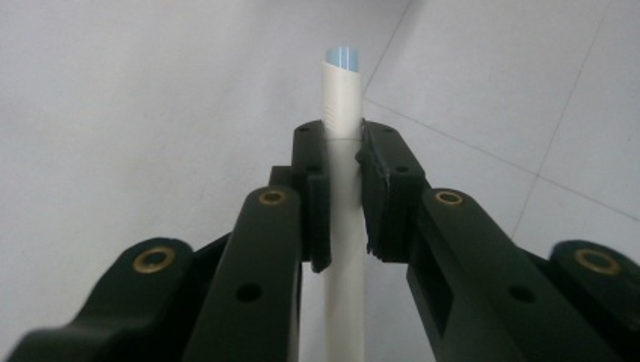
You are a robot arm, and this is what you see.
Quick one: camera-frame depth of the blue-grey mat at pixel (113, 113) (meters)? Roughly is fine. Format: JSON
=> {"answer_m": 0.17}
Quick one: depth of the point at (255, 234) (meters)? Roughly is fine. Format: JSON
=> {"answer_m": 0.07}
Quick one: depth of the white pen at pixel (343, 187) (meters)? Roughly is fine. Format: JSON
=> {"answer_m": 0.10}
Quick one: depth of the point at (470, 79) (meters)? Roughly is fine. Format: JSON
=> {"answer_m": 0.16}
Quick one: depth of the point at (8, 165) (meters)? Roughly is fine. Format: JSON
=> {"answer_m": 0.17}
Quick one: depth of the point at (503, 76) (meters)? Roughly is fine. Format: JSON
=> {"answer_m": 0.16}
